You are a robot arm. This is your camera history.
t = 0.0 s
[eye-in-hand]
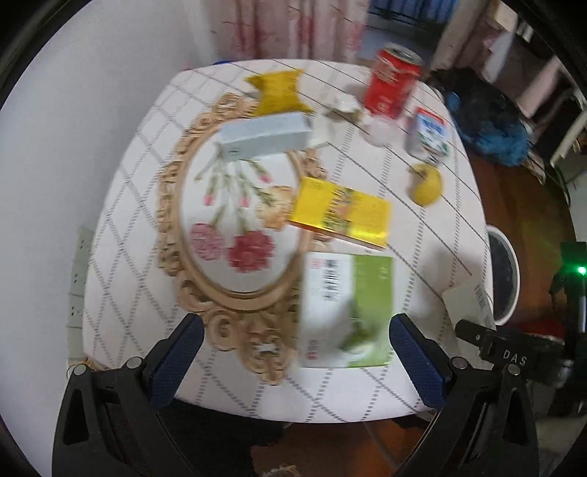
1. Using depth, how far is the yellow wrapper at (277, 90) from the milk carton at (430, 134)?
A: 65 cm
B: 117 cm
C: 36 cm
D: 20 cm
D: 20 cm
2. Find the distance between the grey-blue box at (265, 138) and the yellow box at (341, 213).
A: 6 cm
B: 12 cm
B: 12 cm
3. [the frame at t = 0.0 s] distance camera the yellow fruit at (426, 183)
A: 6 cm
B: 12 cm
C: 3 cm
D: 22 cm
D: 22 cm
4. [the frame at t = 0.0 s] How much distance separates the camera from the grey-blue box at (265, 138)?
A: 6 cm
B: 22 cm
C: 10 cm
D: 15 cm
B: 22 cm
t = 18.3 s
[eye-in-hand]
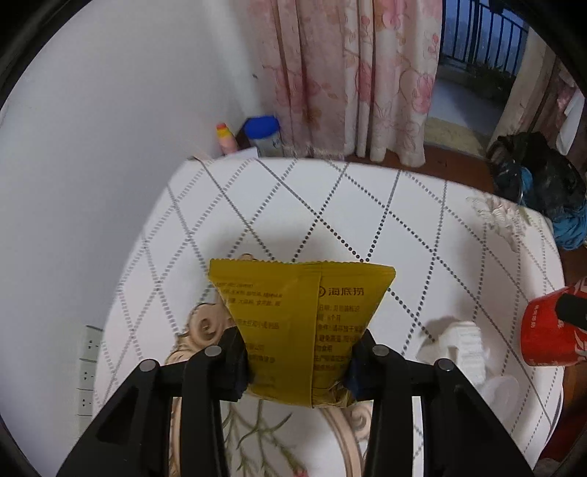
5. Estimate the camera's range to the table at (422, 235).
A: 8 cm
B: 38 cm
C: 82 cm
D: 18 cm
D: 18 cm
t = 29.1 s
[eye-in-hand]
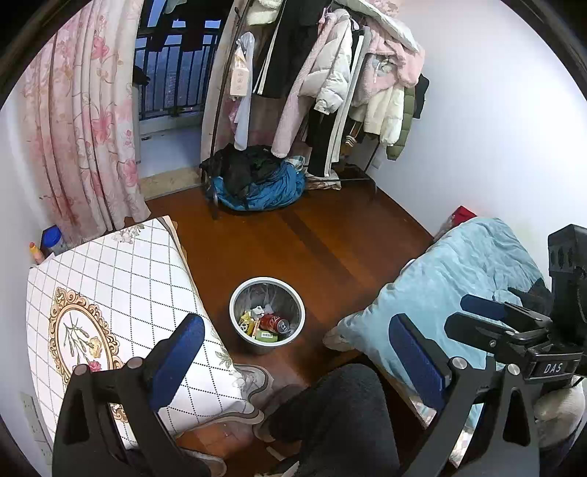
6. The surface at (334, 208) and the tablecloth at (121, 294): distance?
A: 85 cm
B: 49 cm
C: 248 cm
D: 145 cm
D: 145 cm
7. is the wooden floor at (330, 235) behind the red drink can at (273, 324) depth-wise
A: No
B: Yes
B: Yes
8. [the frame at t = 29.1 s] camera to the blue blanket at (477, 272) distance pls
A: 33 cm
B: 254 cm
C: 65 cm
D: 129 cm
C: 65 cm
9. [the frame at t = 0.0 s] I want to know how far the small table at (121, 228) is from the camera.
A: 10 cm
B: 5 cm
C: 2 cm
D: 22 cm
D: 22 cm
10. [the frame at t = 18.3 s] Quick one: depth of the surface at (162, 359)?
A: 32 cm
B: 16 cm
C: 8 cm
B: 16 cm
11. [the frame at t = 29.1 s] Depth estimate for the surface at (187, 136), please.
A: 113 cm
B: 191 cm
B: 191 cm
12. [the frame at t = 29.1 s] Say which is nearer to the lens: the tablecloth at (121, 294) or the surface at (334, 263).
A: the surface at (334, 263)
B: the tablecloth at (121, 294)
B: the tablecloth at (121, 294)
